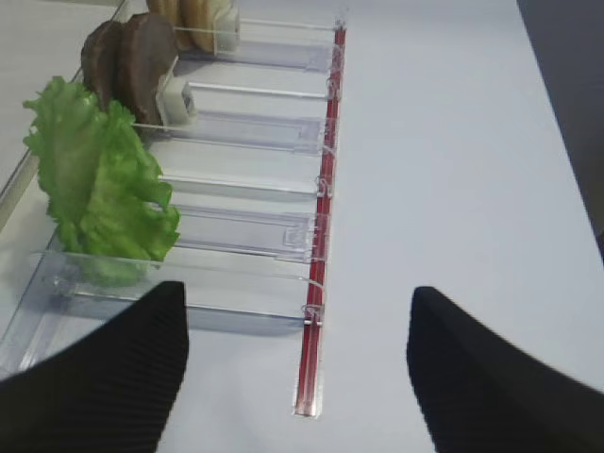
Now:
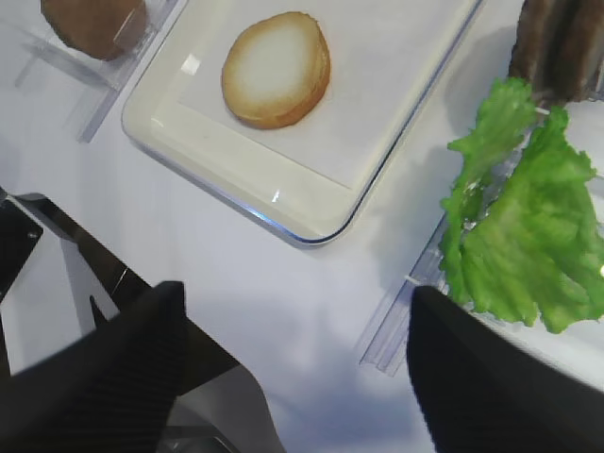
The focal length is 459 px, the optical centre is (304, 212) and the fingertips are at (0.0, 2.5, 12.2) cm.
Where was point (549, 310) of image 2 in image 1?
[151, 246]
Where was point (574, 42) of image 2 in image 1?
[122, 75]
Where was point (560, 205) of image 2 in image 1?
[123, 149]
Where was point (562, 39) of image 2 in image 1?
[116, 74]
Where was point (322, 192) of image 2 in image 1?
out of view
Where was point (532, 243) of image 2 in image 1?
[120, 190]
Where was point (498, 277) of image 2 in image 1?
[112, 241]
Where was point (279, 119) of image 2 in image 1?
out of view
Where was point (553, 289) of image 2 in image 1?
[144, 221]
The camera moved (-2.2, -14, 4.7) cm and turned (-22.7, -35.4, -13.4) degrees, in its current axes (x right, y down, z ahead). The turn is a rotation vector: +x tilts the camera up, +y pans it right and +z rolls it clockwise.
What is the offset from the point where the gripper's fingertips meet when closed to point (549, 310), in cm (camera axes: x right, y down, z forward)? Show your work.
Match in image 1: (151, 246)
Lens distortion: small
Without the rotation = (151, 246) rotated by (22.7, 35.4, 13.4) degrees = (465, 51)
Shift in y = 51 - 310 = -259 px
Pixels from centre = 51 - 212 = -161 px
Depth = (focal length * move down - pixels from centre * move ahead) / shift = (459 * (-14) - (-161) * 4.7) / (-259) = (-6426 - (-756.7)) / (-259) = -5669.3 / (-259) = 21.9 cm
Right of the camera: about 11.5 cm
Down from the camera: about 4.7 cm
From the fingertips = (right, down, depth) - fingertips = (11.5, 4.7, 21.9) - (0.0, 2.5, 12.2) = (11.5, 2.2, 9.7) cm
Between the fingers? no
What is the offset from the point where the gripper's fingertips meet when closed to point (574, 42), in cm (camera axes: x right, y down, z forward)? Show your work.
Match in image 1: (122, 75)
Lens distortion: small
Without the rotation = (122, 75) rotated by (22.7, 35.4, 13.4) degrees = (481, -173)
Shift in y = -173 - 42 = -215 px
Pixels from centre = -173 - 212 = -385 px
Depth = (focal length * move down - pixels from centre * move ahead) / shift = (459 * (-14) - (-385) * 4.7) / (-215) = (-6426 - (-1809.5)) / (-215) = -4616.5 / (-215) = 21.5 cm
Right of the camera: about 12.5 cm
Down from the camera: about -7.8 cm
From the fingertips = (right, down, depth) - fingertips = (12.5, -7.8, 21.5) - (0.0, 2.5, 12.2) = (12.5, -10.3, 9.3) cm
Between the fingers? no
